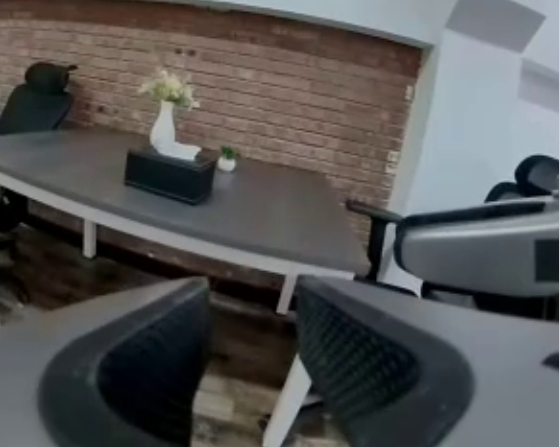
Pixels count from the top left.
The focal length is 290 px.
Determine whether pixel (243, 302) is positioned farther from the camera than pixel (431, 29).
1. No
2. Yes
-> 2.
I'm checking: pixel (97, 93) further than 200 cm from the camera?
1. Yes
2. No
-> 2.
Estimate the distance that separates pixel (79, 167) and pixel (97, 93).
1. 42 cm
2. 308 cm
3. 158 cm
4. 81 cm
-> 4.
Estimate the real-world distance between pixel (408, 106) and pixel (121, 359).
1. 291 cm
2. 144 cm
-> 2.
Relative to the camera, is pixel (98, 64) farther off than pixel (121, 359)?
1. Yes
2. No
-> 1.
